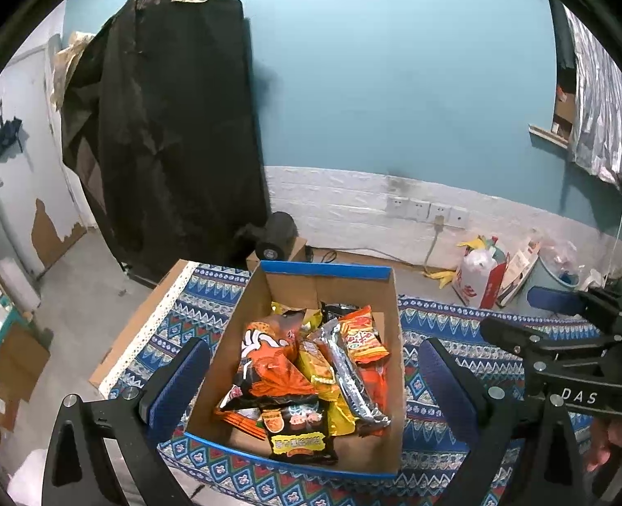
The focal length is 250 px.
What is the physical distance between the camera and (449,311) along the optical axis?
0.425 meters

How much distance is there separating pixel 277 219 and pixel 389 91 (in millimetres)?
681

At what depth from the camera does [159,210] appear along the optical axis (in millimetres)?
613

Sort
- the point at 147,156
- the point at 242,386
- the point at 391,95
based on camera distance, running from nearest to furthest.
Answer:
the point at 242,386
the point at 147,156
the point at 391,95

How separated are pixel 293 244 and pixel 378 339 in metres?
0.801

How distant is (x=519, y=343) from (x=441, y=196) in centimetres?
88.0

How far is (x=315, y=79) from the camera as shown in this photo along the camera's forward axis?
73.2 centimetres

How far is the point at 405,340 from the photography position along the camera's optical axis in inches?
15.24

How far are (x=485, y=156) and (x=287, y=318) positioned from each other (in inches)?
34.31

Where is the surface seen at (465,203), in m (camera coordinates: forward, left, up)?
(0.827, -0.591, 0.199)

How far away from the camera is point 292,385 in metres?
0.232

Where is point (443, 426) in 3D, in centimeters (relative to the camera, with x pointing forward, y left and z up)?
(27.1, -19.9, -25.7)

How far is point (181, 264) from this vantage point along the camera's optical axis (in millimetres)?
590

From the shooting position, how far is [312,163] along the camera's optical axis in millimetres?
943

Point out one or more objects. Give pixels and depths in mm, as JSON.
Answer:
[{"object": "snack box", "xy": [314, 359], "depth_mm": 306}, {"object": "single top snack packet", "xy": [362, 334], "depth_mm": 321}]

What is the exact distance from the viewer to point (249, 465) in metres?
0.244

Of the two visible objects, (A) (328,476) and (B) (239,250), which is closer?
(A) (328,476)

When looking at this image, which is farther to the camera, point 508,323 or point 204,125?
point 204,125
